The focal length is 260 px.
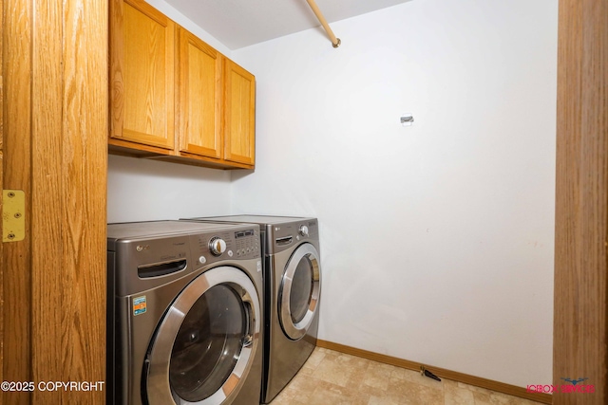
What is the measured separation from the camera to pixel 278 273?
1495mm

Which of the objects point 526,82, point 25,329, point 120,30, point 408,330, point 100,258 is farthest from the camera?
point 408,330

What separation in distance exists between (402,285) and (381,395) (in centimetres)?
66

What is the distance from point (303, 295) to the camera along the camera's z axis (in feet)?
6.12

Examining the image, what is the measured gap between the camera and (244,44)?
7.60ft

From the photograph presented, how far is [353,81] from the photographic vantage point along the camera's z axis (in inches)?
77.1

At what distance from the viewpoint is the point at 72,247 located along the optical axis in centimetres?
68

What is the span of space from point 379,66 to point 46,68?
5.97ft

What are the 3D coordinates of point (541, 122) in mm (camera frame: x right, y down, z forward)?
(1355, -456, 1505)

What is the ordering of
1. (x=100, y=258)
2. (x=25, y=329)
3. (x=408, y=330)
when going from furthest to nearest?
(x=408, y=330) → (x=100, y=258) → (x=25, y=329)

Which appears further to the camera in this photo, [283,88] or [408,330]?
[283,88]

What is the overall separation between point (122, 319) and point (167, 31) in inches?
57.9

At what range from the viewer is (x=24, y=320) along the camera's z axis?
1.94 feet

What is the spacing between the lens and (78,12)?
2.28ft

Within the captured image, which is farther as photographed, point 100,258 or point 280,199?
point 280,199

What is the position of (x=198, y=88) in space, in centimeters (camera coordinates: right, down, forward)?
(-66, -71, 165)

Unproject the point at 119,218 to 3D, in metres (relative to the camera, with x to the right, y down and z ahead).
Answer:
(-1.10, 0.10, 1.57)

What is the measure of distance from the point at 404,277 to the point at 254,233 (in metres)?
1.11

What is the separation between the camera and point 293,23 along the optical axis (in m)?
2.01

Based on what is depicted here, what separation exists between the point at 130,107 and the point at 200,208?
0.99m

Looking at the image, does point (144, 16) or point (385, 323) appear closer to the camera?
point (144, 16)

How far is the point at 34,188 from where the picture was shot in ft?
2.00

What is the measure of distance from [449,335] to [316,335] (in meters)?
0.93
